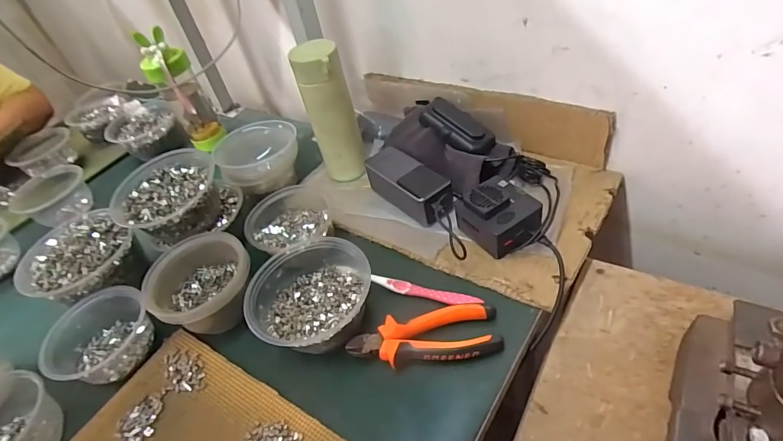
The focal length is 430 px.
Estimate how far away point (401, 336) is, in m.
0.430
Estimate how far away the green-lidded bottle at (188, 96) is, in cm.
74.1
